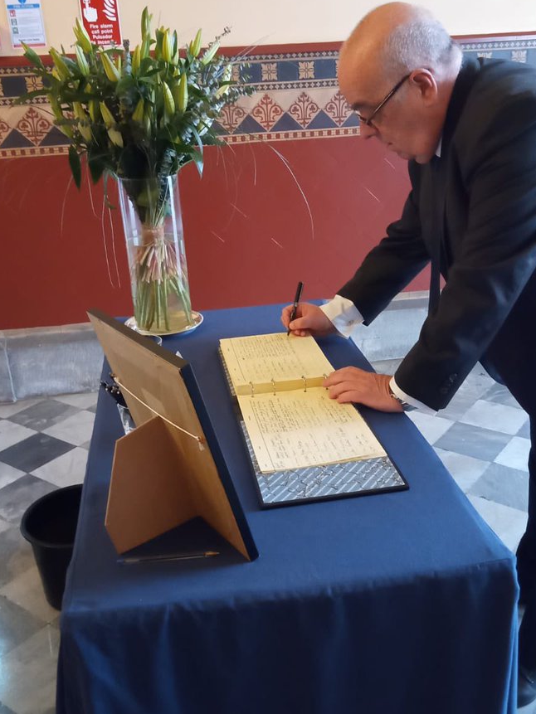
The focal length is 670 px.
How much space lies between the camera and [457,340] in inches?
47.6

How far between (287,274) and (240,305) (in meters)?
0.28

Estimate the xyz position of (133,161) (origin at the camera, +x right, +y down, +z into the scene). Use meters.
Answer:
(-0.31, -0.45, 1.53)

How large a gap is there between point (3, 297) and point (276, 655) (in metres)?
2.60

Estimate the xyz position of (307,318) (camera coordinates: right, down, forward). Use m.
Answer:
(0.10, -0.10, 1.67)

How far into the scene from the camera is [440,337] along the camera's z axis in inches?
48.1

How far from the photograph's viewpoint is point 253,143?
301 cm

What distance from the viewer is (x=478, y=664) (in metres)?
0.97

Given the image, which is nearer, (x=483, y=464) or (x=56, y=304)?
(x=483, y=464)

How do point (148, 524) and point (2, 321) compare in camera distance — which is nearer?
point (148, 524)

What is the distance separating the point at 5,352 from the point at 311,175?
1652 mm

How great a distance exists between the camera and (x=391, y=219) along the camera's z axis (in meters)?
3.24

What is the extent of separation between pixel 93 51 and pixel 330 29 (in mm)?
1683

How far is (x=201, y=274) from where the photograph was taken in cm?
318

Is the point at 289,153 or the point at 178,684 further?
the point at 289,153

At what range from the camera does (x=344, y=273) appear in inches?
130

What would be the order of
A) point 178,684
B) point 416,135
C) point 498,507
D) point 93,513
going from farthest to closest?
1. point 498,507
2. point 416,135
3. point 93,513
4. point 178,684

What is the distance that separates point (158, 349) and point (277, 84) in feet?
7.80

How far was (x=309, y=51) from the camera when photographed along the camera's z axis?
2.88m

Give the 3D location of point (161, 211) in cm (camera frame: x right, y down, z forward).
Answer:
(-26, -35, 160)

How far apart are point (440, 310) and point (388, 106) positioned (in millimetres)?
412

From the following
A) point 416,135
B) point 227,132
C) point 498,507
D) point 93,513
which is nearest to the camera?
point 93,513

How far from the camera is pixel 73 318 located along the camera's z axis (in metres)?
3.19
